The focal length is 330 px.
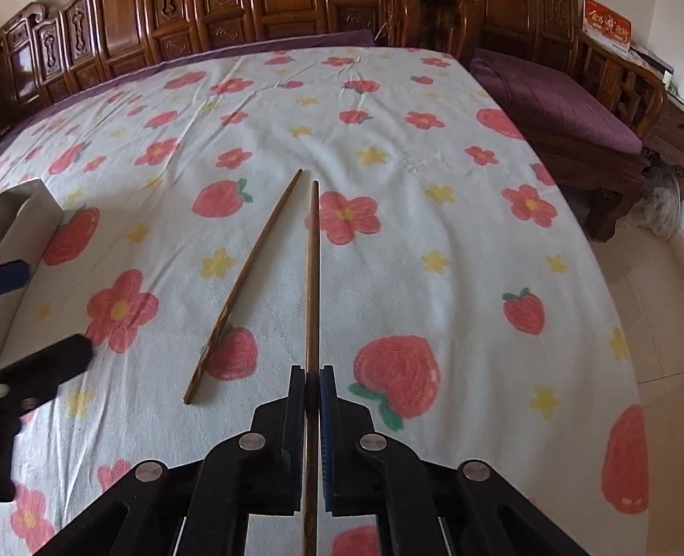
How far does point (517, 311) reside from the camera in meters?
0.198

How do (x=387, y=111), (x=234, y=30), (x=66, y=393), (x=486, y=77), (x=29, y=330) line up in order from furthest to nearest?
(x=234, y=30), (x=486, y=77), (x=387, y=111), (x=29, y=330), (x=66, y=393)

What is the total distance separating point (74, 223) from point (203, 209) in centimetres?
16.2

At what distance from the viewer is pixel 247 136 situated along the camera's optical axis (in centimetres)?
32.1

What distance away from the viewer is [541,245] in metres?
0.233

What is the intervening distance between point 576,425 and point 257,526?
0.193 m

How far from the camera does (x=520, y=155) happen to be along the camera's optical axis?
1.008 ft

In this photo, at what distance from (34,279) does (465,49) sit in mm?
839

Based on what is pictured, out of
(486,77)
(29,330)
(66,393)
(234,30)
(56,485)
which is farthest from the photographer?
(234,30)

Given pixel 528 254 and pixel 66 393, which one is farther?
pixel 528 254

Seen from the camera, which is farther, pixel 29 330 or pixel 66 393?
pixel 29 330

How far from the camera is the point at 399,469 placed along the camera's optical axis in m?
0.067

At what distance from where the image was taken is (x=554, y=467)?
0.457ft

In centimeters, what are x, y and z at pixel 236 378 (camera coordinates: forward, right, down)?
(17.5, -5.9, 5.7)

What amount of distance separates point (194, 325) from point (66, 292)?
0.140 metres

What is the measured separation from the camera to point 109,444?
0.144 metres

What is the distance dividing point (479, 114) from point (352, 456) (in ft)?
1.367

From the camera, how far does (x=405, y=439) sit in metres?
0.156

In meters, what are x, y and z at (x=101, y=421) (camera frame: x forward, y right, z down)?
(0.152, -0.149, 0.089)

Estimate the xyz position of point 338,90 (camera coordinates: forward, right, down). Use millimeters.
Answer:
(388, 0, -248)

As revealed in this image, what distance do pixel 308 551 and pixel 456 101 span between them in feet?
1.542

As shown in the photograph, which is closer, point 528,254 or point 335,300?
point 335,300

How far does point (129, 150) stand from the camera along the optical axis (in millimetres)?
330
